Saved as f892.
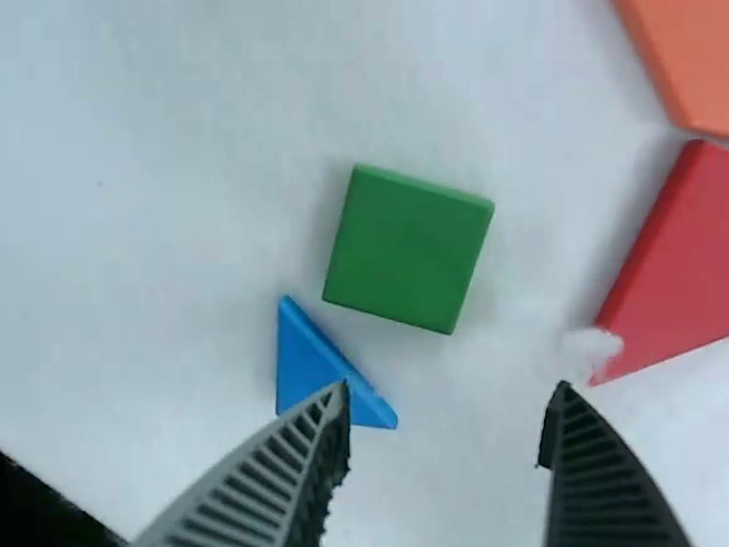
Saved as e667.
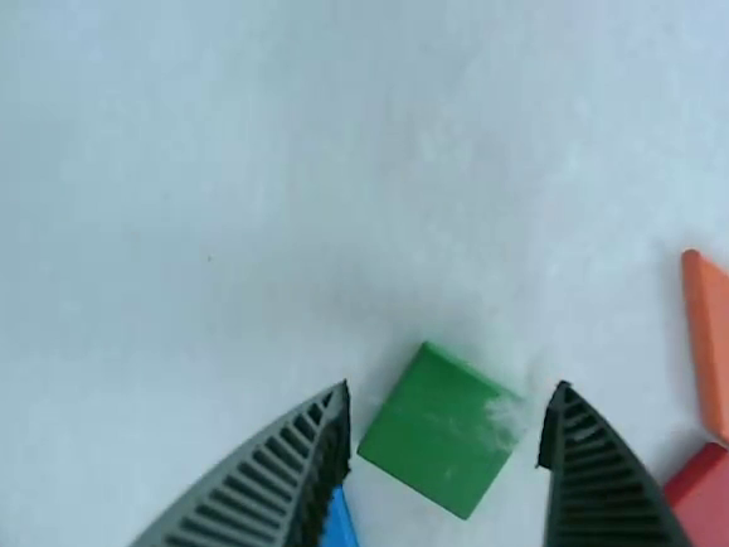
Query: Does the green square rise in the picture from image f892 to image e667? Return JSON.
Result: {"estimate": "no"}
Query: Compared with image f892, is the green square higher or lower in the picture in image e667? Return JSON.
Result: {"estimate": "lower"}
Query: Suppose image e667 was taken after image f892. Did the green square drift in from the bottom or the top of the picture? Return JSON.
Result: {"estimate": "the top"}
